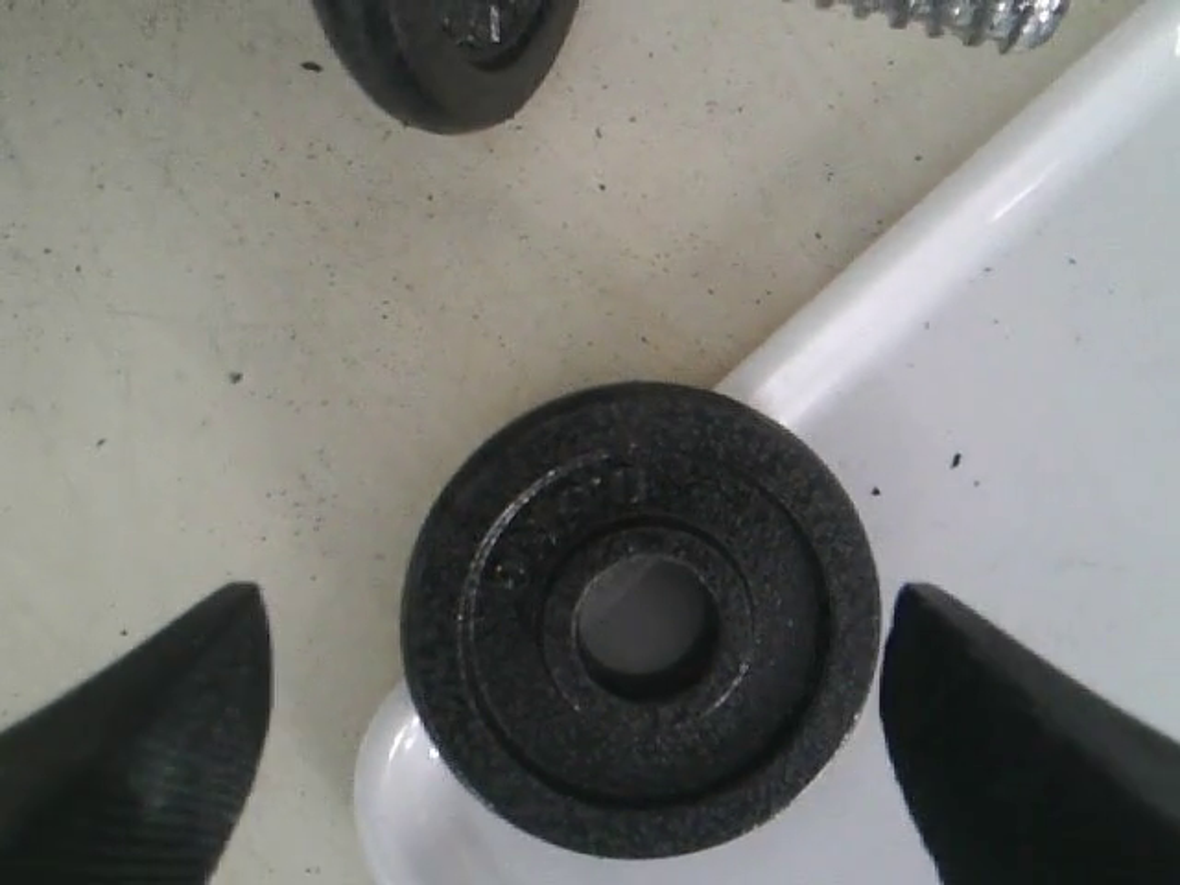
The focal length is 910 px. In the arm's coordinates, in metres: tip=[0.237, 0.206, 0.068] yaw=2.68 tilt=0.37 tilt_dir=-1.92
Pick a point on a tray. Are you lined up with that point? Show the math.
Tray: pixel (1107, 369)
Where the gripper would land: (589, 583)
Gap right in the picture ≈ 0.103 m
Gap up in the picture ≈ 0.041 m
Picture right, in the arm's axes = (cos(yaw), sin(yaw)) = (cos(2.68), sin(2.68)) = (-0.895, 0.445)
Picture up, in the arm's axes = (-sin(yaw), cos(yaw)) = (-0.445, -0.895)
Move = gap right · picture right + gap up · picture up = 0.103 · (-0.895, 0.445) + 0.041 · (-0.445, -0.895) = (-0.110, 0.009) m
Target = tip + move = (0.237, 0.206) + (-0.110, 0.009) = (0.127, 0.215) m
Length of the move = √((-0.110)² + 0.009²) = 0.110 m
Lined up (within 0.02 m)? 0.110 ≥ 0.02, so no
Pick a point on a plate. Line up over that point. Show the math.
Plate: pixel (640, 618)
Where the gripper would land: (589, 583)
Gap right in the picture ≈ 0.010 m
Gap up in the picture ≈ -0.011 m
Picture right, in the arm's axes = (cos(yaw), sin(yaw)) = (cos(2.68), sin(2.68)) = (-0.895, 0.445)
Picture up, in the arm's axes = (-sin(yaw), cos(yaw)) = (-0.445, -0.895)
Move = gap right · picture right + gap up · picture up = 0.010 · (-0.895, 0.445) + (-0.011) · (-0.445, -0.895) = (-0.004, 0.014) m
Target = tip + move = (0.237, 0.206) + (-0.004, 0.014) = (0.233, 0.220) m
Length of the move = √((-0.004)² + 0.014²) = 0.015 m
Already lined up (within 0.02 m)? 0.015 < 0.02, so yes
